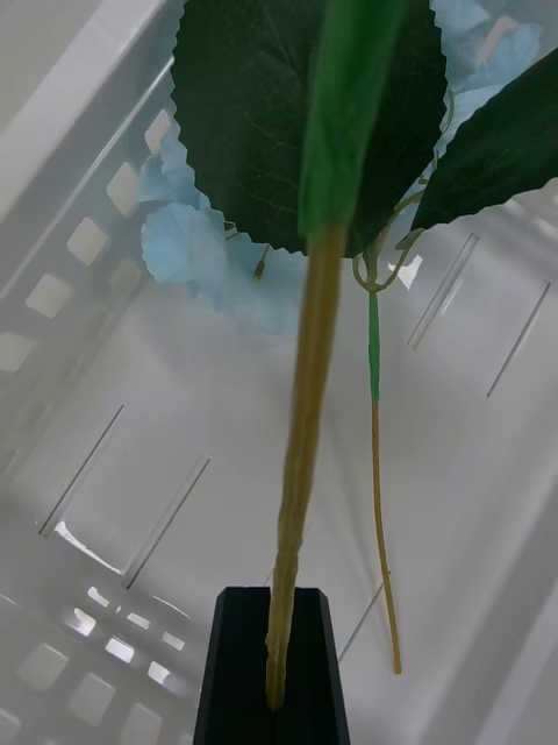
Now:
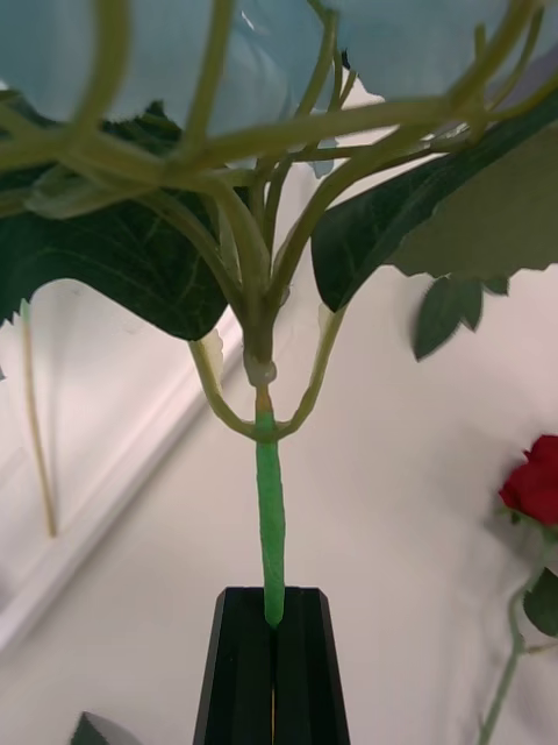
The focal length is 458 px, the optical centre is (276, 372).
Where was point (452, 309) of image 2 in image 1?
out of view
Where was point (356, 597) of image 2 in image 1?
out of view
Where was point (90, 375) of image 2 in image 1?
[450, 459]
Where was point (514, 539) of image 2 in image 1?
out of view
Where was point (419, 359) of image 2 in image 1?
out of view
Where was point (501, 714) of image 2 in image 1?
out of view
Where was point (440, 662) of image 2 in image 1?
out of view
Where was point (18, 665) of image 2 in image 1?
out of view
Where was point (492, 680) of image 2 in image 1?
out of view
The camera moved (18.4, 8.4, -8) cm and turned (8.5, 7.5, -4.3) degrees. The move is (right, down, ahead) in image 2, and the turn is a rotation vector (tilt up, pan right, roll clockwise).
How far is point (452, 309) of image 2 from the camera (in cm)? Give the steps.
Match in image 1: out of view, so can't triangulate
Estimated depth ≈ 38.6 cm
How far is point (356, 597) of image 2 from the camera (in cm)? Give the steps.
Match in image 1: out of view, so can't triangulate
Estimated depth ≈ 32.3 cm
